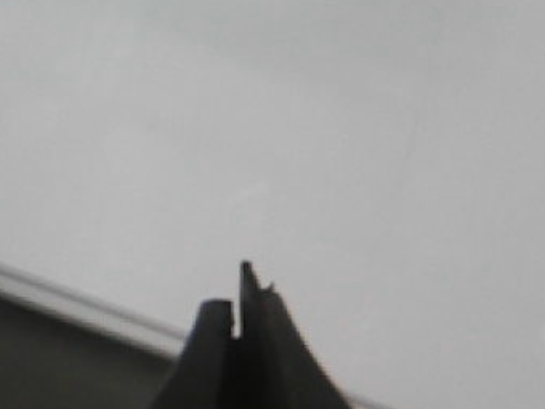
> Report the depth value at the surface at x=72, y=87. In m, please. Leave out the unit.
0.401
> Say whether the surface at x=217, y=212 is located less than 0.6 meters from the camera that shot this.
yes
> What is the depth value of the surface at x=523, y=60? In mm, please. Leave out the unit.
352
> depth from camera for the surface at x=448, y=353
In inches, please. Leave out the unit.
17.3
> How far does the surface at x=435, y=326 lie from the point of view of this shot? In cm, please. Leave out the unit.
43.2
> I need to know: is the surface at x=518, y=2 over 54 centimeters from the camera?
no
